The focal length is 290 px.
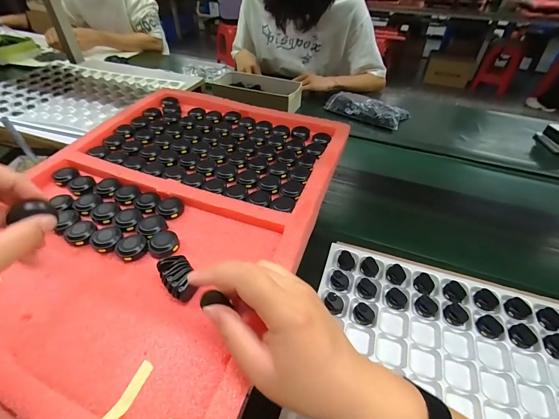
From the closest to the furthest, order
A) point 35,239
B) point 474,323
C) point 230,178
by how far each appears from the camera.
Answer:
1. point 35,239
2. point 230,178
3. point 474,323

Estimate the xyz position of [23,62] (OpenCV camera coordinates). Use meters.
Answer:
(-1.046, -0.599, 1.190)

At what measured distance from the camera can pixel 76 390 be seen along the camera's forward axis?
0.721 feet

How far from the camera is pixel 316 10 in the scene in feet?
2.786

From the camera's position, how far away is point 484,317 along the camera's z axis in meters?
0.434

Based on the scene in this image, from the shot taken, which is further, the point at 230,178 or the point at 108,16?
the point at 108,16

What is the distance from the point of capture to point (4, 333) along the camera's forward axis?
24.8 centimetres

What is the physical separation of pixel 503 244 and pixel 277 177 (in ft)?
2.139

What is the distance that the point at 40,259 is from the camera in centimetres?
29.9

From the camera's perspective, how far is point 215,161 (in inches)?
16.23

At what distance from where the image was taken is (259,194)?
0.362 meters

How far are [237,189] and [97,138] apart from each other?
0.241m

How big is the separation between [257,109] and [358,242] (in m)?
0.311

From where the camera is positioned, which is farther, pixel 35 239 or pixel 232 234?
pixel 232 234

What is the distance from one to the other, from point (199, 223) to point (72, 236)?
131mm

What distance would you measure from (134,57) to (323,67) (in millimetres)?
848

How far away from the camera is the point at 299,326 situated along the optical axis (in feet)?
0.588

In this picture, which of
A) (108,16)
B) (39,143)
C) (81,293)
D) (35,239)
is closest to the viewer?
(35,239)

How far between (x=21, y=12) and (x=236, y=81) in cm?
161.2

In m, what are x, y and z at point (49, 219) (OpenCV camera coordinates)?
(-0.178, 0.008, 0.226)

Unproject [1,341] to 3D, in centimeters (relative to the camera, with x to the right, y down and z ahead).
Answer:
(-23.2, 11.0, 24.4)

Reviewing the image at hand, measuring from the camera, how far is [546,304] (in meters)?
0.454

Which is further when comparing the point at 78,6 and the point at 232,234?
the point at 78,6
